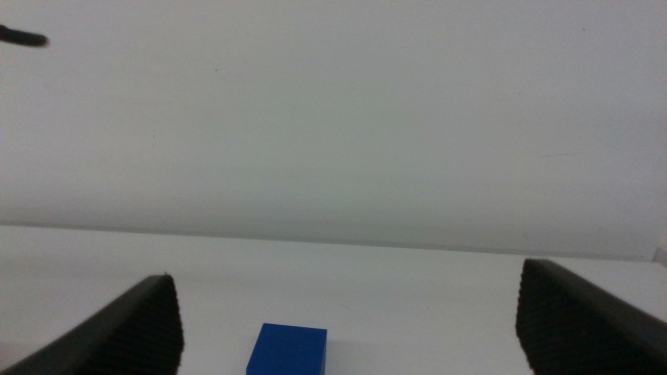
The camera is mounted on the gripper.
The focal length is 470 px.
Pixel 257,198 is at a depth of six hundred forty-one millimetres.
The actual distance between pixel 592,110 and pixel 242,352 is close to five hundred six millimetres.
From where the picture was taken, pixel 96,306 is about four hundred fifty-seven millimetres away.
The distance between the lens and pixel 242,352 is four hundred eleven millimetres.
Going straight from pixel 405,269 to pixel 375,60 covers two hundred fifty-three millimetres.
